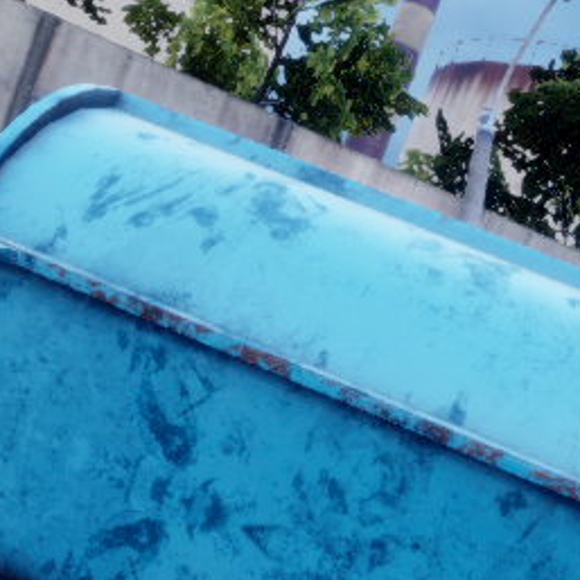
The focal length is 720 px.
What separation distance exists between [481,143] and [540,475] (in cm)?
850

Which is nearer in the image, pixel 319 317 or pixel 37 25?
pixel 319 317

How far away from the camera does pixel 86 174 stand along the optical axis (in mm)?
3271

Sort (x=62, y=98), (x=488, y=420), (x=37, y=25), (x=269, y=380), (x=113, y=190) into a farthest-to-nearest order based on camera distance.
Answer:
(x=37, y=25) > (x=62, y=98) > (x=113, y=190) > (x=269, y=380) > (x=488, y=420)

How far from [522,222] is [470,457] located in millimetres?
14845

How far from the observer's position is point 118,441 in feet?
9.78

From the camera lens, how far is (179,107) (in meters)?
9.32

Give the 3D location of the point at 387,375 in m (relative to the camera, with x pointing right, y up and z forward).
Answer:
(0.38, -0.32, 2.67)

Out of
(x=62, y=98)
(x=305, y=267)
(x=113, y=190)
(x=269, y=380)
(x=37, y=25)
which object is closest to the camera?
(x=269, y=380)

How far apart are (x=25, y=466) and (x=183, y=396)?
0.75 m

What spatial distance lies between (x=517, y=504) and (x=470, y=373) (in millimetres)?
509

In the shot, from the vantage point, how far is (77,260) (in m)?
3.01

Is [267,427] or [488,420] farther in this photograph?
[267,427]

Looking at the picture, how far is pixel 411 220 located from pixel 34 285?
1.73 m

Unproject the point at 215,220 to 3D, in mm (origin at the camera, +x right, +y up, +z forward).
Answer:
(-283, 286, 3131)

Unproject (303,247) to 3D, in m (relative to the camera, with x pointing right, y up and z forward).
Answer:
(0.08, 0.17, 3.05)

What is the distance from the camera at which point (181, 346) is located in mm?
2873

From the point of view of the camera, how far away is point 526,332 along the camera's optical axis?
279 centimetres

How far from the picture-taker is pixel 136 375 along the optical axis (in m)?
2.94

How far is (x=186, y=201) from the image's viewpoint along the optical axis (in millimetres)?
3199

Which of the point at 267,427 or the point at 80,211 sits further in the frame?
the point at 80,211

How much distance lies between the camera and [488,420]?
2.55 m

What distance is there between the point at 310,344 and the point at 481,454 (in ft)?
2.50
